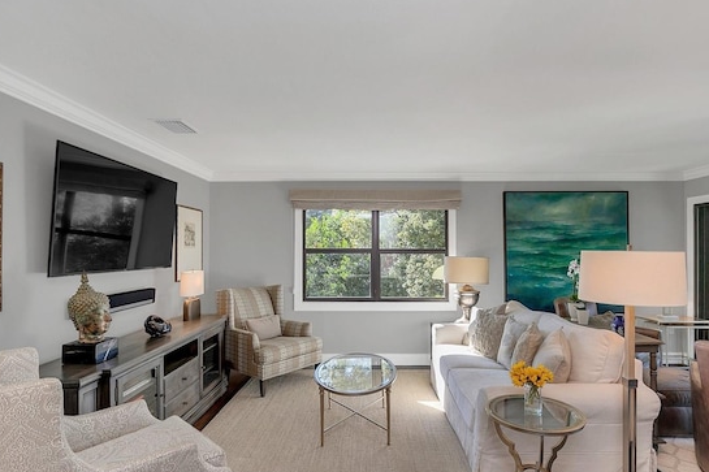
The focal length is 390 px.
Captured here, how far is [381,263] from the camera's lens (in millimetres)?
4869

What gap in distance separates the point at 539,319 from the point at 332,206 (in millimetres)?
2655

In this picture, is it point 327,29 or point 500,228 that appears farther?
point 500,228

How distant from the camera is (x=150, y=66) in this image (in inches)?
84.7

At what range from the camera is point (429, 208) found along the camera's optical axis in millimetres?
4698

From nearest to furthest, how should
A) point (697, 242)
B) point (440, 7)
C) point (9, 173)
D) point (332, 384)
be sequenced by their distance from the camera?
point (440, 7), point (9, 173), point (332, 384), point (697, 242)

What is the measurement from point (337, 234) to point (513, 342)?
102 inches

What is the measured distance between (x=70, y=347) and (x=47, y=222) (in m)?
0.81

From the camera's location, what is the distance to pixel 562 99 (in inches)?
95.9

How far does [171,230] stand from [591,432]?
3.68m

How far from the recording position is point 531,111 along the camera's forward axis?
2649 millimetres

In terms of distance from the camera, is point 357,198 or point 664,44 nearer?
point 664,44

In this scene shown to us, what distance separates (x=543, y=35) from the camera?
1.73 m

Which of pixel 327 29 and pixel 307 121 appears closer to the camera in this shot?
pixel 327 29

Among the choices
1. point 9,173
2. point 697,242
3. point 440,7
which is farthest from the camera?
point 697,242

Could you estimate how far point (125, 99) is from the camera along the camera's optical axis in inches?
104

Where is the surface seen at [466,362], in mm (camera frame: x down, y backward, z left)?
(1048, -3128, -931)

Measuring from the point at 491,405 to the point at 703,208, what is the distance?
4.27m

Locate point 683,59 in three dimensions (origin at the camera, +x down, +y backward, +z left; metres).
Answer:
(-0.89, -1.90, -1.67)

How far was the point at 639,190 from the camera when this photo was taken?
4641 mm

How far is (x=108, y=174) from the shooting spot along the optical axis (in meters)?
2.92

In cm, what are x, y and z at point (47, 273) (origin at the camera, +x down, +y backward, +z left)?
(24, -254, 192)

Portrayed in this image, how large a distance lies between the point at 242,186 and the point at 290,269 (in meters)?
1.20
